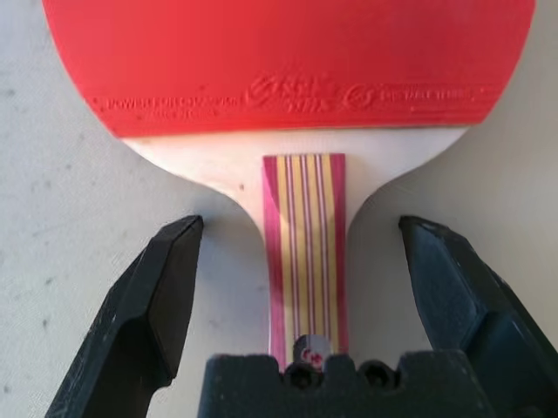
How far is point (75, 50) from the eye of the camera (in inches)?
4.06

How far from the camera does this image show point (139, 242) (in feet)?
0.406

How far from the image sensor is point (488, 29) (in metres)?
0.099

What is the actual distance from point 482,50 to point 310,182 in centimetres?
6.4

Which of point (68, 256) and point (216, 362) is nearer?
point (216, 362)

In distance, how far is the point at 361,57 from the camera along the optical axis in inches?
4.00

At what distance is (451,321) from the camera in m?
0.088

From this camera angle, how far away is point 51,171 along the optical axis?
12.1cm

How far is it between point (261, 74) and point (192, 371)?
0.352ft

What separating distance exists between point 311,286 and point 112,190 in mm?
77

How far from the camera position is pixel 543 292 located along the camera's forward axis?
0.403 ft

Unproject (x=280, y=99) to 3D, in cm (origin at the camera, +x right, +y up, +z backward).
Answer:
(0.2, 3.3, -10.4)

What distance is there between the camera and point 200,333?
0.411 feet

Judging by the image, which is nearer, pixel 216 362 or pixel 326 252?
pixel 216 362

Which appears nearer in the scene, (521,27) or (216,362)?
(216,362)

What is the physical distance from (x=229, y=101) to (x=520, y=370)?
98mm

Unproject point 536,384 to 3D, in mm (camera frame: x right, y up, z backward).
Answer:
(51, -34, -66)

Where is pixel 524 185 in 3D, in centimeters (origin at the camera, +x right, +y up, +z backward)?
(8.7, 0.8, -11.8)

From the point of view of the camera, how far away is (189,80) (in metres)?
0.104

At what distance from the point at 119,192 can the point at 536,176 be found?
146mm

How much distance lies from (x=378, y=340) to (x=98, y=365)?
0.098 m
